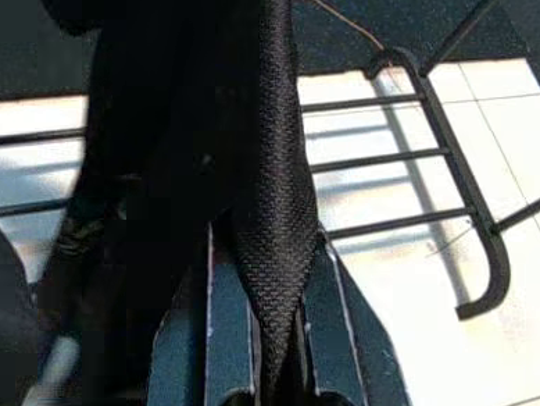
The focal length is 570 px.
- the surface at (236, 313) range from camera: 7 cm
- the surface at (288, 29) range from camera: 9 cm
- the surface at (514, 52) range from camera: 113 cm
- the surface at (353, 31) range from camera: 102 cm
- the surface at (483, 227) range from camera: 84 cm
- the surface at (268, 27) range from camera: 9 cm
